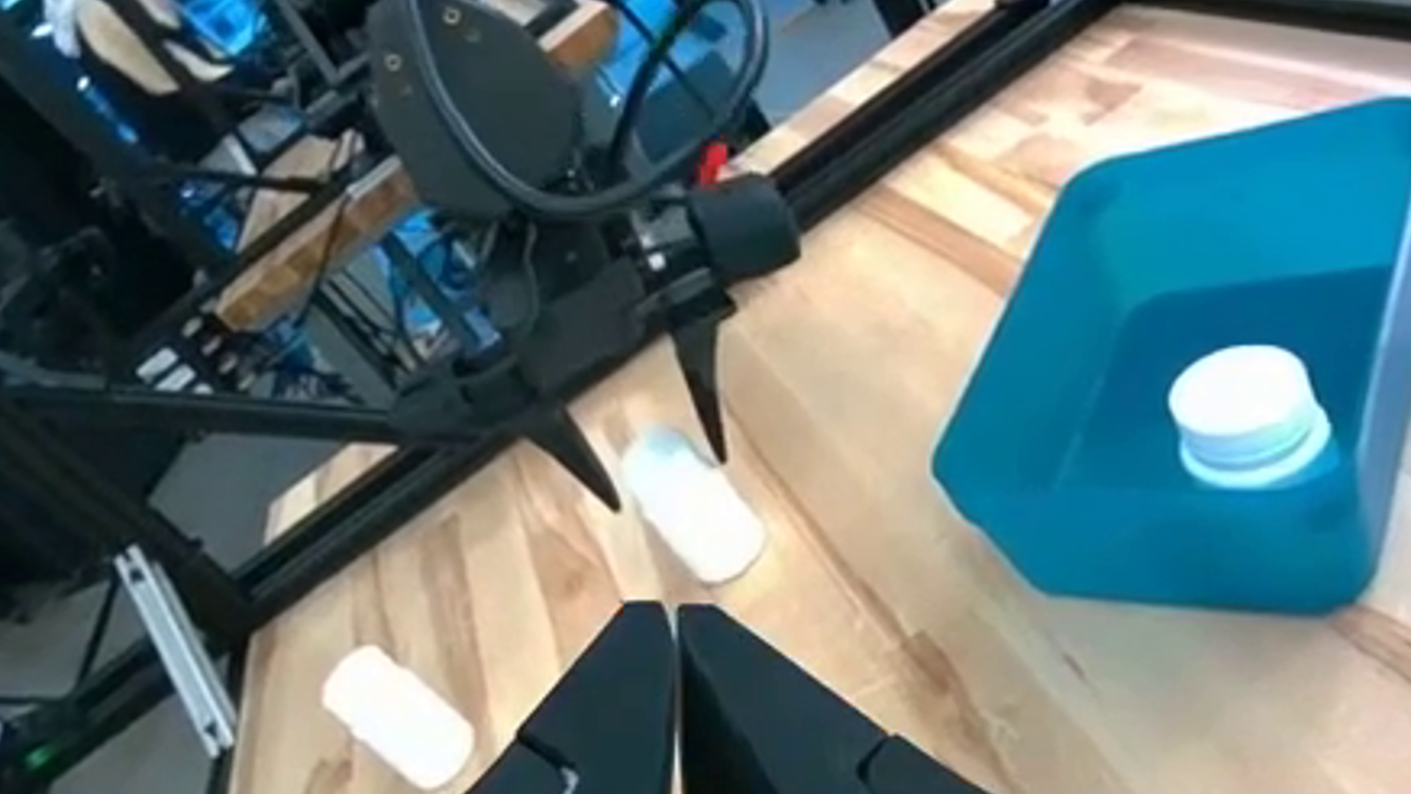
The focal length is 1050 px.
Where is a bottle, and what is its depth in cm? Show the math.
Position in the image: (1247, 411)
Endpoints: (1236, 346), (1265, 489)
Span in the image = √((1265 − 1236)² + (489 − 346)²) = 146 px
True span ≈ 4.4 cm
Depth = focal length × true span ÷ span in the image = 1050 × 4.4 ÷ 146 = 31.6 cm
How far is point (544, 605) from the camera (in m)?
0.57
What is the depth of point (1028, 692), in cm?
36.4
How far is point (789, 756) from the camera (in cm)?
7.2
